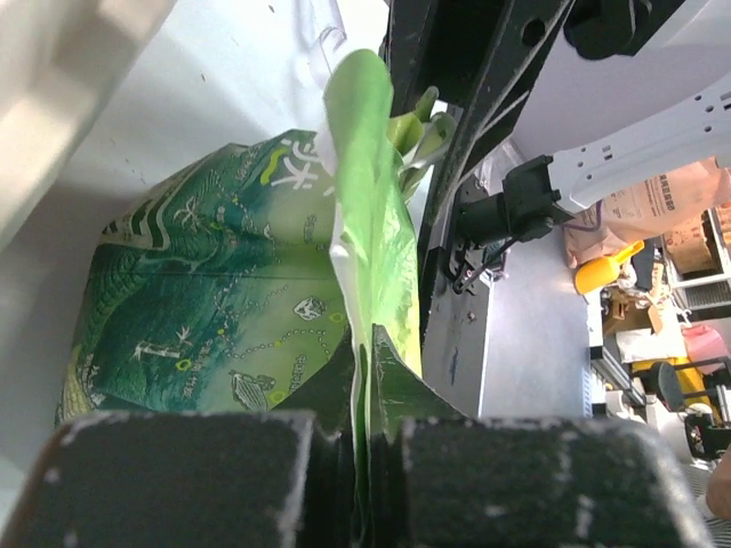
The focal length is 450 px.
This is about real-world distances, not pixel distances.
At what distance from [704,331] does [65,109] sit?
4898 mm

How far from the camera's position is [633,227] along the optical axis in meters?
0.964

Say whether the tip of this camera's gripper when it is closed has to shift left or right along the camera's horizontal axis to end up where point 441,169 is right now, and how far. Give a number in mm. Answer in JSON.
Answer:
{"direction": "right", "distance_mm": 32}

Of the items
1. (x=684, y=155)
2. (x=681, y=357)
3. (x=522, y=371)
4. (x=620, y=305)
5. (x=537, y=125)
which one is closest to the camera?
(x=684, y=155)

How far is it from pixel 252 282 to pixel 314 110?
344mm

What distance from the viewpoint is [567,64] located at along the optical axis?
735mm

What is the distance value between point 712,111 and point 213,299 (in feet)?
1.579

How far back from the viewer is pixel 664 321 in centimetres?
397.6

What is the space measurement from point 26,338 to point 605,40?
1.210ft

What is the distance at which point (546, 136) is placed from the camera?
0.848 meters

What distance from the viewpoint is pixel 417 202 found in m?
0.575

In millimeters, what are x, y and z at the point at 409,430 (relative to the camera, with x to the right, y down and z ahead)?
(3, 12, 35)

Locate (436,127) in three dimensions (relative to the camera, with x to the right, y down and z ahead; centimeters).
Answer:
(2.9, -6.5, 19.2)

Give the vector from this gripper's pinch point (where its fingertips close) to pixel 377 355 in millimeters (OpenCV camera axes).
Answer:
(4, 3, -33)

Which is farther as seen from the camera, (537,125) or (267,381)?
(537,125)

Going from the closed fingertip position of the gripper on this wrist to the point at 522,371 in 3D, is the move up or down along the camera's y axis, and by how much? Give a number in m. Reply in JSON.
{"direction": "down", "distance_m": 0.126}

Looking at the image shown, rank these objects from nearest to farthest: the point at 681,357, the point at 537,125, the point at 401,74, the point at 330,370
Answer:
the point at 330,370, the point at 401,74, the point at 537,125, the point at 681,357

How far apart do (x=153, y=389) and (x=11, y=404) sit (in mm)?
126

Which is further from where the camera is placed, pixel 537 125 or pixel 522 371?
pixel 537 125

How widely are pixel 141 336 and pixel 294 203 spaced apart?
85mm

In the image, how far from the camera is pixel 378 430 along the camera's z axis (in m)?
0.071

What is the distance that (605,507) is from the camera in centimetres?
3.0

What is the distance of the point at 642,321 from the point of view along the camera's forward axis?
401.2 centimetres

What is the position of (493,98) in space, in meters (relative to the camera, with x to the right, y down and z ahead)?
(0.050, -0.072, 0.179)

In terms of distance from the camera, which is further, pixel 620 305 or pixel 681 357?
pixel 620 305

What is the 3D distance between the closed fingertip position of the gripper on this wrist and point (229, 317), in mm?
58

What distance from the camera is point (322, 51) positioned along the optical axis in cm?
50.3
